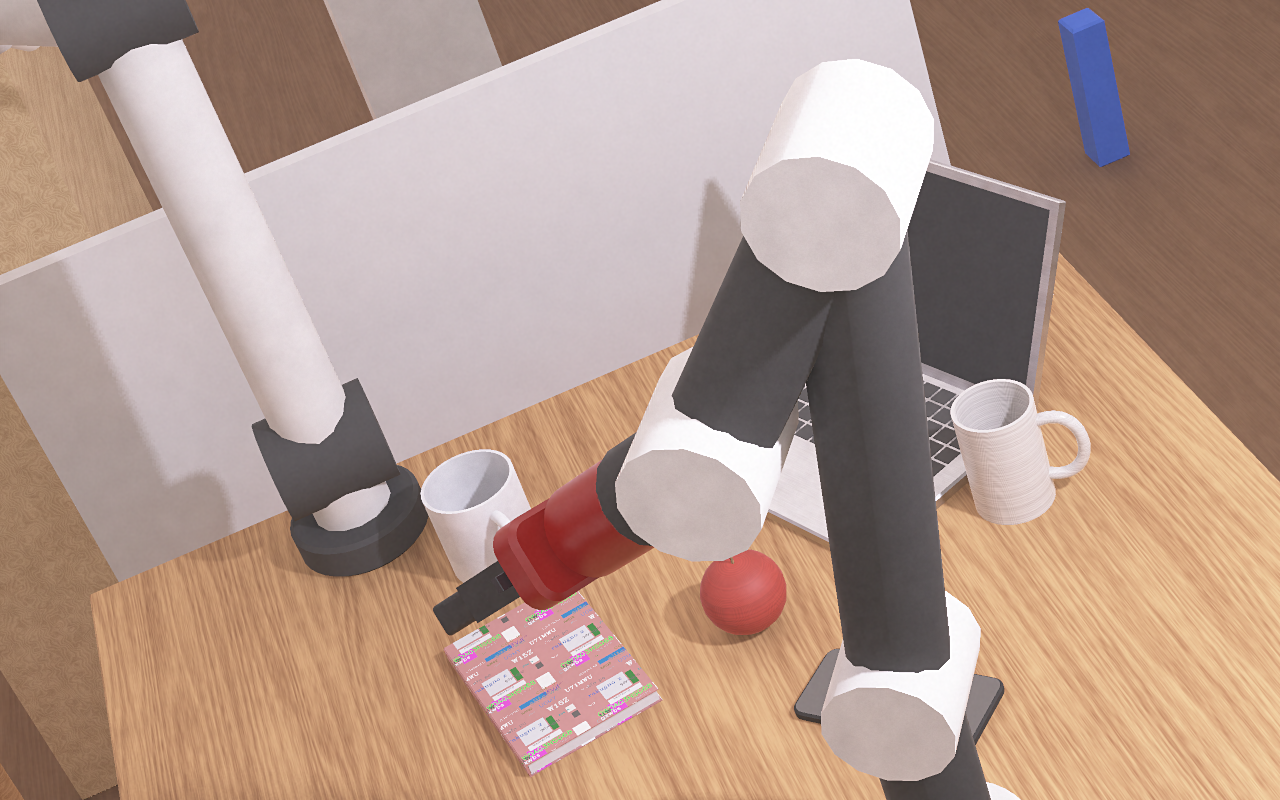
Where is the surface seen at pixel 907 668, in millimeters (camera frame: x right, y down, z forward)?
(166, 166, 1416)

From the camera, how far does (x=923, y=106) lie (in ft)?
4.052

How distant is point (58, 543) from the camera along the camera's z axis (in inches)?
112.52

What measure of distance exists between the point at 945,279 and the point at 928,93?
444 mm

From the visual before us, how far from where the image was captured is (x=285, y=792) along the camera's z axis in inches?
72.53

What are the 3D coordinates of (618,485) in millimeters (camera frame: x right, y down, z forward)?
(-12, 49, 1302)

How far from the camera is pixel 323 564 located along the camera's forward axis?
6.684ft

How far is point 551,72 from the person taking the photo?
2.227 meters

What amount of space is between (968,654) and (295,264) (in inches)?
39.69

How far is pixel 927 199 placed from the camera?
1.974 metres

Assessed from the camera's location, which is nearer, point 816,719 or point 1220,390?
point 816,719

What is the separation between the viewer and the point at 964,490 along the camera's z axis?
6.207 ft

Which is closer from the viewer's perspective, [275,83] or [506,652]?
[506,652]

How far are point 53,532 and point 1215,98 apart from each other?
1.923 metres

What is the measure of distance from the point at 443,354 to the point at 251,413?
8.03 inches

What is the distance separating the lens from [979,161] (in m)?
3.673

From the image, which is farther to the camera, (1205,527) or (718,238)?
(718,238)
